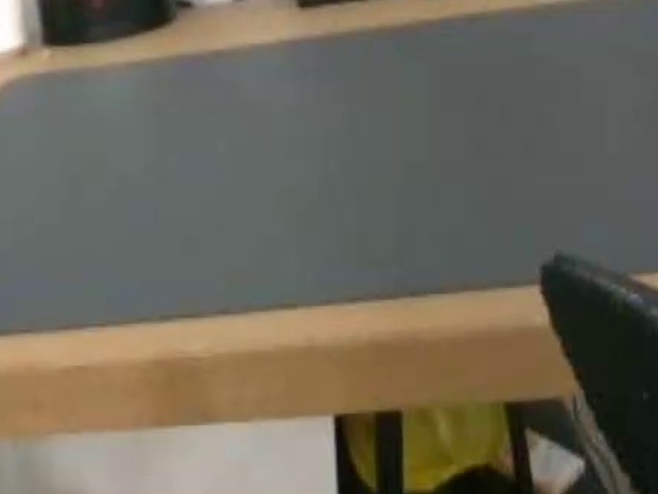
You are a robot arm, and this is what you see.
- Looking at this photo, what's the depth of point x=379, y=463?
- 1.239 metres.
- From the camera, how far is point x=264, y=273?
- 0.245 metres.
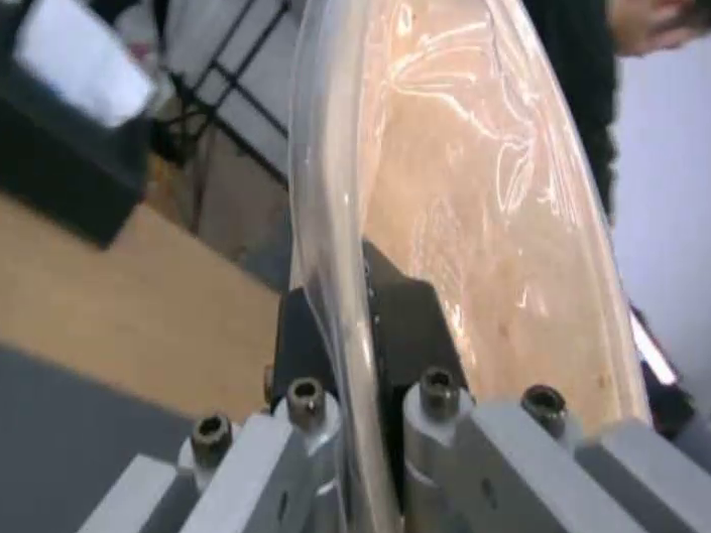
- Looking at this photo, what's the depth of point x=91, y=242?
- 0.550 metres.
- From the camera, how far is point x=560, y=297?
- 0.206 metres.
